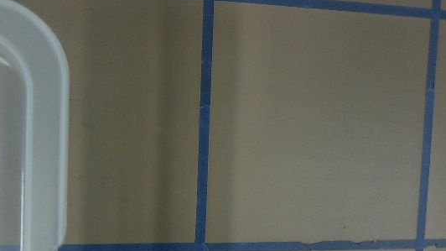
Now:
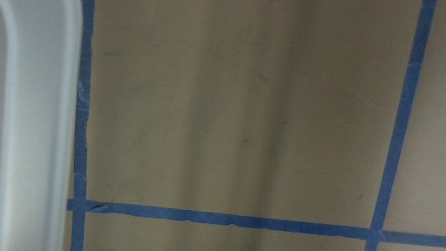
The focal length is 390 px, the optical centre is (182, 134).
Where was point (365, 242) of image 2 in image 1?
out of view
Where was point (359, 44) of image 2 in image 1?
[159, 94]
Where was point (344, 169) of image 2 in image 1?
[165, 194]
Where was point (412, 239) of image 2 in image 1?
[231, 248]
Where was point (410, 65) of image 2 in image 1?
[201, 107]
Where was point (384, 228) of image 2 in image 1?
[206, 241]
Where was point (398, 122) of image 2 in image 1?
[201, 152]
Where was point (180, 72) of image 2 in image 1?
[16, 126]
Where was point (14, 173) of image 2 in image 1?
out of view
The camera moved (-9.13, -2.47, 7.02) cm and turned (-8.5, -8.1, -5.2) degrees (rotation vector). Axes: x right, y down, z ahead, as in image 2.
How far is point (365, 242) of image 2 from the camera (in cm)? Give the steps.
Same point in image 1: out of view, so can't triangulate
Depth by eye ≈ 31.4 cm
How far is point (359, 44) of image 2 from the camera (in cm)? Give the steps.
Same point in image 1: (159, 94)
Lens distortion: small
With the camera's turn undone = (159, 94) rotated by (8.5, 8.1, 5.2) degrees = (221, 35)
Parallax in x = 221 − 359 = -138 px
Pixels from centre = 221 − 182 = 39 px
Depth = (focal length × move right − pixels from centre × move ahead) ÷ parallax = (390 × (-9.13) − 39 × 7.02) ÷ (-138) = (-3560.7 − 273.78) ÷ (-138) = -3834.48 ÷ (-138) = 27.8 cm
